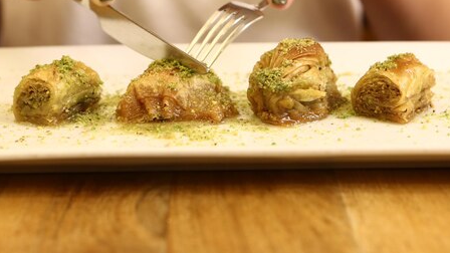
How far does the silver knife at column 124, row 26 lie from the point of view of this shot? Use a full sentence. The depth at the silver knife at column 124, row 26 is 583 mm.
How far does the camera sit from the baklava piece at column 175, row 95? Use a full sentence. The baklava piece at column 175, row 95 has a depth from the camera of 547 mm.
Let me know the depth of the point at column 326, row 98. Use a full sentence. The point at column 326, row 98 is at a depth of 556 mm.
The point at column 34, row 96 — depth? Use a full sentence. The z-distance from the camera to the point at column 34, row 96 is 544 mm.
